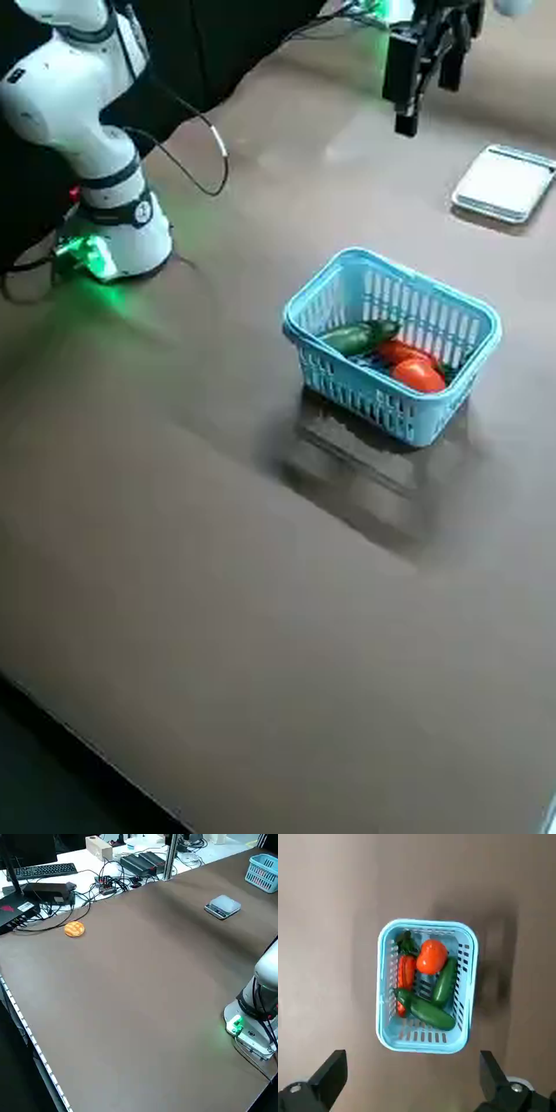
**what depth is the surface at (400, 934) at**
Approx. 54.0 centimeters.

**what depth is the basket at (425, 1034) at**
Approx. 53.1 centimeters.

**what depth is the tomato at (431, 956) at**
Approx. 51.7 centimeters.

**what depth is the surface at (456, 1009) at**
Approx. 55.5 centimeters.

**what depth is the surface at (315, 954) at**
Approx. 61.3 centimeters.

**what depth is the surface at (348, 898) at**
Approx. 58.5 centimeters.

